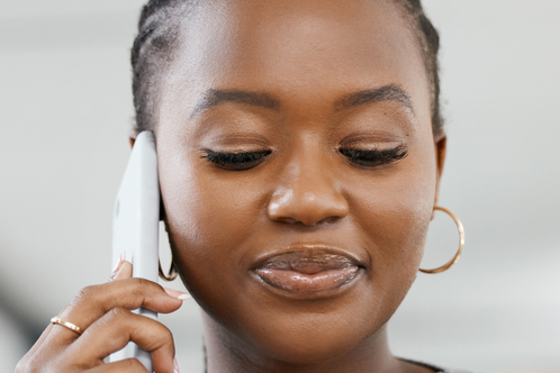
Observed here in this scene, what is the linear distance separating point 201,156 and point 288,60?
130 millimetres

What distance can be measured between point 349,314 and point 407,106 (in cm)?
22

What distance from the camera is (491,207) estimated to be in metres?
5.70

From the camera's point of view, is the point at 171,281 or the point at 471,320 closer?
the point at 171,281

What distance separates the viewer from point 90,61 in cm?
377

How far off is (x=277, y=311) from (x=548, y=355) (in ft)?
33.0

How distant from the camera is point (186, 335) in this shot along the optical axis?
380 inches

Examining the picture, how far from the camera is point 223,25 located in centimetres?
99

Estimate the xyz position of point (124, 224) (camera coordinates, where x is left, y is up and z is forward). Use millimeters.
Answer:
(177, -43, 1106)

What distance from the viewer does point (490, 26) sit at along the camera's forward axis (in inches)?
141

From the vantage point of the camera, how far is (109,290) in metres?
0.98

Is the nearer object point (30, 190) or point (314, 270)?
point (314, 270)

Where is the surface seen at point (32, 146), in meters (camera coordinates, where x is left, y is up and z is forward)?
(1.16, 0.19, 4.56)

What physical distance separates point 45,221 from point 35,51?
7.48 feet

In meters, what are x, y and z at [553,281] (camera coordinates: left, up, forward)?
(-2.11, -0.73, 7.39)

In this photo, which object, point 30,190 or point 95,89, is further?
point 30,190

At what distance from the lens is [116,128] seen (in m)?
4.33

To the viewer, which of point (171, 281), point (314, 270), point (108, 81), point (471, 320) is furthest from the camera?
point (471, 320)

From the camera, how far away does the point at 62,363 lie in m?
0.90

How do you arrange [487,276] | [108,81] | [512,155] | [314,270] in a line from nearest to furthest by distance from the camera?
[314,270] < [108,81] < [512,155] < [487,276]

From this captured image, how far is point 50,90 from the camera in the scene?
4010 millimetres

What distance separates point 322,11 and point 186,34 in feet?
0.53

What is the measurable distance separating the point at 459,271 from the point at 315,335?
6.37 meters
